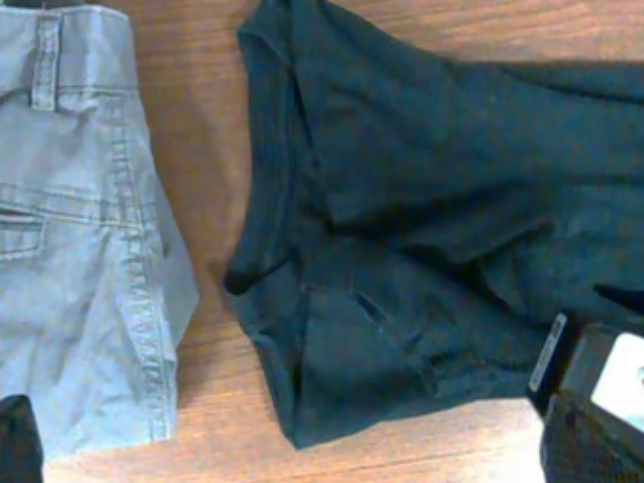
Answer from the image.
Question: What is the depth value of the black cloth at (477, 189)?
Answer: 13.5 inches

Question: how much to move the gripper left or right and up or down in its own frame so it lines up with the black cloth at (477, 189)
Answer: 4.0 inches right, 2.7 inches down

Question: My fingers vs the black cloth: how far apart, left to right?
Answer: 4.0 inches right

